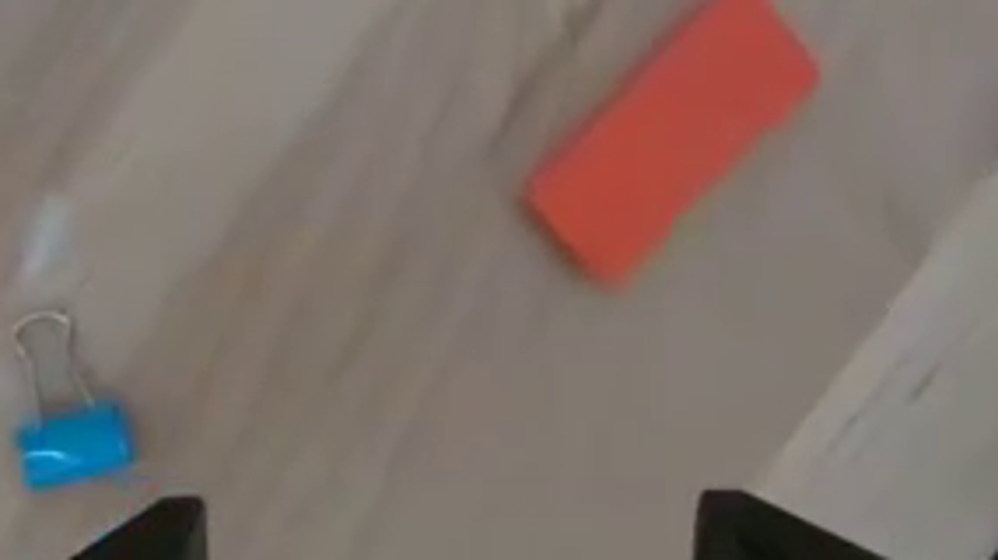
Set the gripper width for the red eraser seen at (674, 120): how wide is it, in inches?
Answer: 0.8
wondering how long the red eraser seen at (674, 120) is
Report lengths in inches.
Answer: 1.9
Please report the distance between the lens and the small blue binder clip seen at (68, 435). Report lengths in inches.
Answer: 6.3
